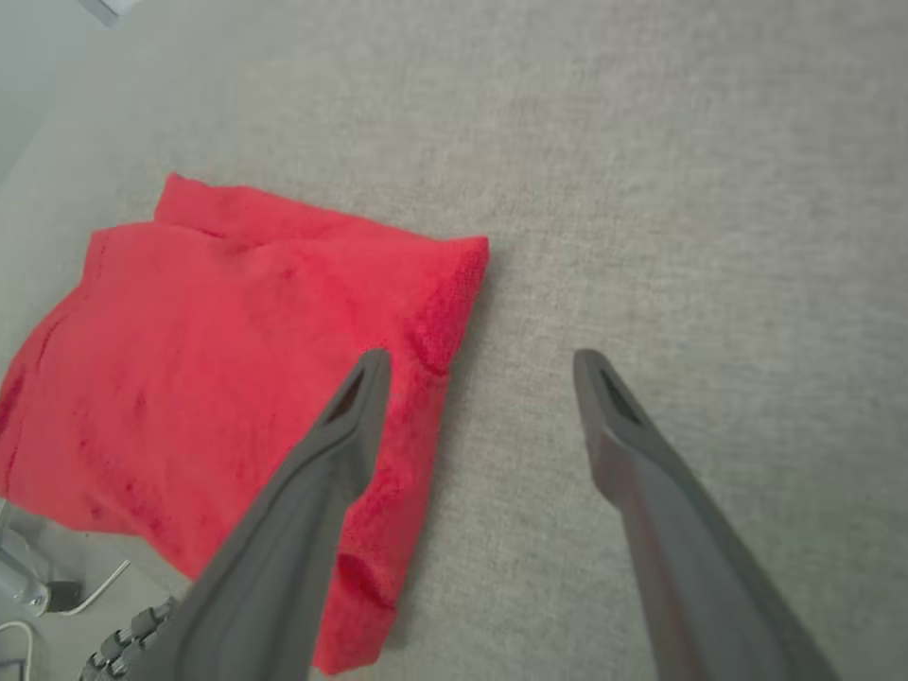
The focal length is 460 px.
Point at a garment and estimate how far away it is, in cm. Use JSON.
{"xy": [235, 358], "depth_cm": 17.0}
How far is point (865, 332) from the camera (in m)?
0.118
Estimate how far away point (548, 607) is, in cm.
13.2
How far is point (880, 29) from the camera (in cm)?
14.1
